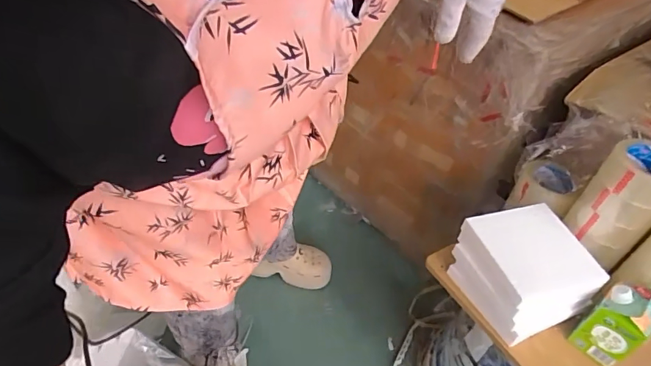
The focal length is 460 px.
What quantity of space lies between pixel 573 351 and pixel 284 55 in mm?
757

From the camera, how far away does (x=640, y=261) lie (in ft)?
2.497

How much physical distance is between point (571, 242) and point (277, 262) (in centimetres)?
72.5

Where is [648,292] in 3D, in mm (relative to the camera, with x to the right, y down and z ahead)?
(498, 169, 724)

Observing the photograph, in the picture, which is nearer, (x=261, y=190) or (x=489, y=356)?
(x=261, y=190)

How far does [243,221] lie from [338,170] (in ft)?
2.595

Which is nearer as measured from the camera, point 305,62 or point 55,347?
point 305,62

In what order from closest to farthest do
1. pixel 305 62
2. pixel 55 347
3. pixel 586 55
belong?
1. pixel 305 62
2. pixel 55 347
3. pixel 586 55

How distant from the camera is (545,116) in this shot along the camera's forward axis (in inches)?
37.83

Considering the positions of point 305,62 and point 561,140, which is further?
point 561,140

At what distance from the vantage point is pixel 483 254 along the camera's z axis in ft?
2.480

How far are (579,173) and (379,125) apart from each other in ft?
1.617

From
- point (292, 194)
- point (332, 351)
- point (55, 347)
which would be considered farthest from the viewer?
point (332, 351)

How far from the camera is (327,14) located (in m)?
0.285

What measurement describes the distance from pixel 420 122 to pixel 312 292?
570 mm

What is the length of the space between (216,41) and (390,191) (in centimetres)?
112.6

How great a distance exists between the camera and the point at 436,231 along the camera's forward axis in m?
1.255

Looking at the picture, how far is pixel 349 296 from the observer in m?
1.325

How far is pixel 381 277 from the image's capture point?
1374mm

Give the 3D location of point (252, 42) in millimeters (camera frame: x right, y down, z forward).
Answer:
(-40, -77, 251)

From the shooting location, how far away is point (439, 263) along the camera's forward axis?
0.884 meters

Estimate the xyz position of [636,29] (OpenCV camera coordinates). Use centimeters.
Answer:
(69.5, -34.4, 106.4)

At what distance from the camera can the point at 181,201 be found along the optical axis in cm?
52.1
